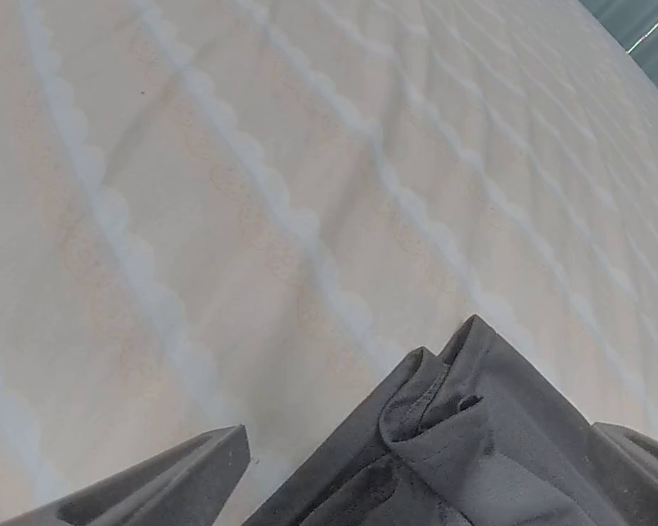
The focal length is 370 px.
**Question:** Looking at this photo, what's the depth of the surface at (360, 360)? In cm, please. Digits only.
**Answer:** 17.5

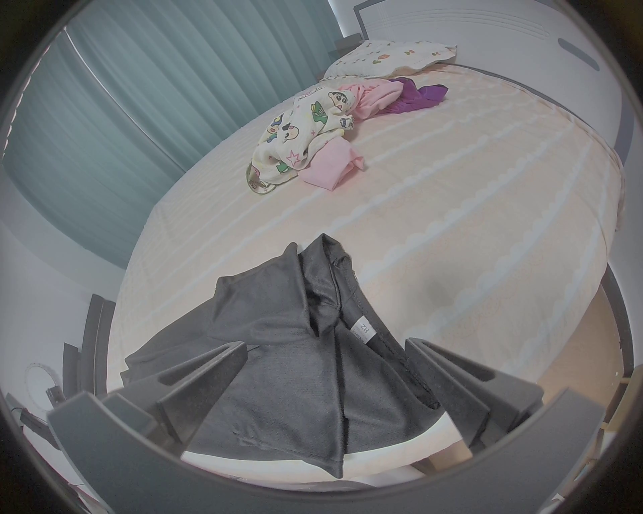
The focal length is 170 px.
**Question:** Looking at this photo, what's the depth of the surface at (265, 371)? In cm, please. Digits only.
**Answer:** 14.9

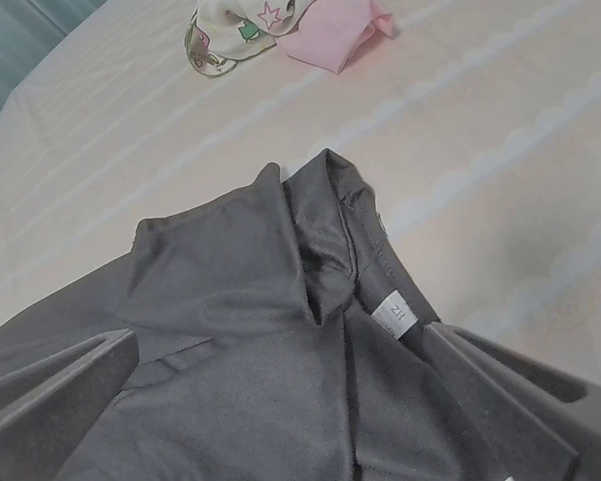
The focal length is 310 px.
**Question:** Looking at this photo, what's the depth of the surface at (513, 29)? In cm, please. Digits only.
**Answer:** 19.2

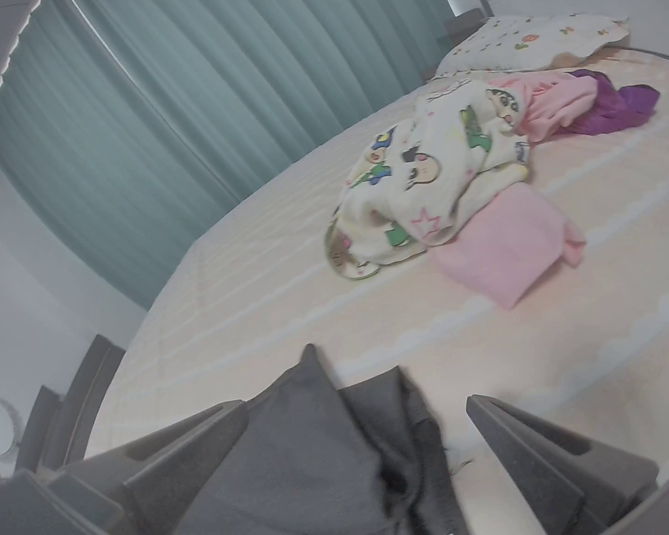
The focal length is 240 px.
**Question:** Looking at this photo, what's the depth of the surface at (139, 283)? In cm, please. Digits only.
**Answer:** 191.3

